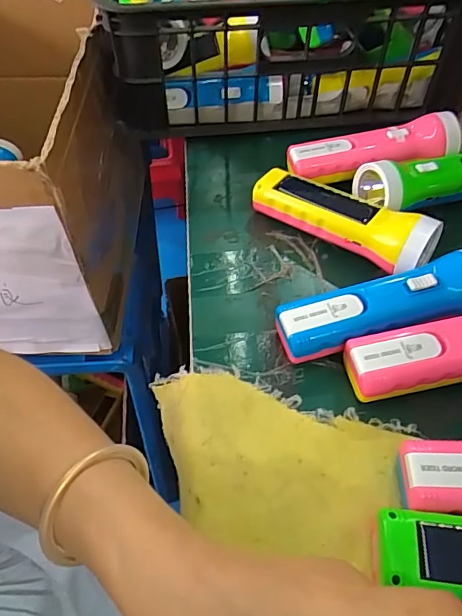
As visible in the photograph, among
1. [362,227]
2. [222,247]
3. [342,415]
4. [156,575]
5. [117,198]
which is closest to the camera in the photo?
[156,575]

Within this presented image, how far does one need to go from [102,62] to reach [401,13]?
0.311 metres

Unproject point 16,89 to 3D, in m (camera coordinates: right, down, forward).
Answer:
(-0.300, -0.305, 0.668)

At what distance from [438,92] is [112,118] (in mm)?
360

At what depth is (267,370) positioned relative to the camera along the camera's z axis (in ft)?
1.159

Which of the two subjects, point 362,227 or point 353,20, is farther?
point 353,20

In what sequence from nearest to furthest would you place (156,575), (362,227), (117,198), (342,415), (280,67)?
(156,575), (342,415), (362,227), (280,67), (117,198)

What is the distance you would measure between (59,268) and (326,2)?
339 mm

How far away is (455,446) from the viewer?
284 millimetres

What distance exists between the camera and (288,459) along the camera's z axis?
0.311 metres

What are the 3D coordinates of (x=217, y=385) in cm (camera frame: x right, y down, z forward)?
(-0.9, 5.5, 34.0)

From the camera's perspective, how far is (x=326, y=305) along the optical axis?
34.5cm

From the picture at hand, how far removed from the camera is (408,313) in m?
0.342

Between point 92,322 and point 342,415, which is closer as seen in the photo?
point 342,415

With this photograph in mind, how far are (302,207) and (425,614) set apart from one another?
31.5 cm

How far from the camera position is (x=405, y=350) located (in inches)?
12.65

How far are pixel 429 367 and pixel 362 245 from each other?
0.122 meters

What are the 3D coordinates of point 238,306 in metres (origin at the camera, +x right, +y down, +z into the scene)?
(0.006, -0.001, 0.389)

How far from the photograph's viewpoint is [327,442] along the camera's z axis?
0.316m

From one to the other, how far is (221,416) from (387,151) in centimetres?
30.1

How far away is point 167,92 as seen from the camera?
1.637 ft

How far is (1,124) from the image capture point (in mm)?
695

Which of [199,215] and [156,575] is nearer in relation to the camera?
[156,575]
